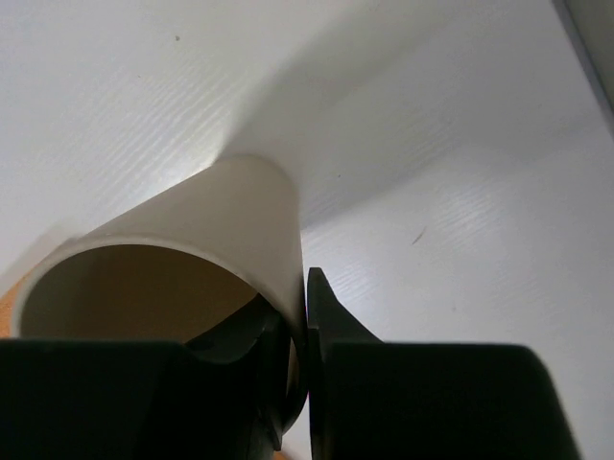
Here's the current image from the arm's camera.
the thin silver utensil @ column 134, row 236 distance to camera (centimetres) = not visible
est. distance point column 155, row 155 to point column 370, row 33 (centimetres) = 13.4
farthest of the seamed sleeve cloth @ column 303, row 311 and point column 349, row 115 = not found
